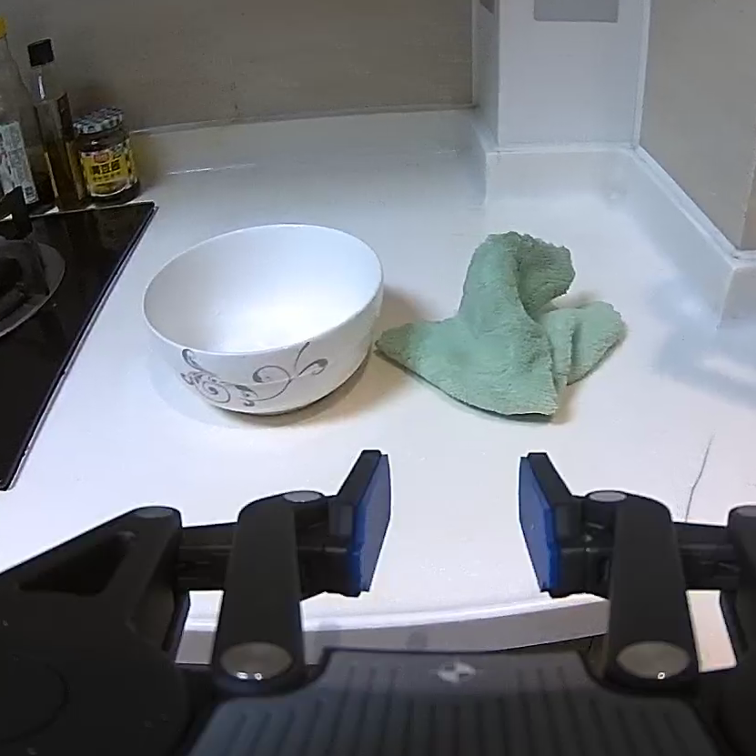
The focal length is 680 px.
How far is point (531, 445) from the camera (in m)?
0.393
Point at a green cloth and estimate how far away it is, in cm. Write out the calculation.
Position in the image: (507, 357)
Opposite edges: (463, 289), (560, 395)
Size in pixels = √((560 − 463)² + (395 − 289)²) = 144 px
Physical size ≈ 9.2 cm
Distance = focal length × physical size ÷ size in pixels = 680 × 9.2 ÷ 144 = 43.4 cm
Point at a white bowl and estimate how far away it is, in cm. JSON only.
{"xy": [264, 319], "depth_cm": 47.3}
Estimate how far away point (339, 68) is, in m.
0.728
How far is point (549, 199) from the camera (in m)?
0.673
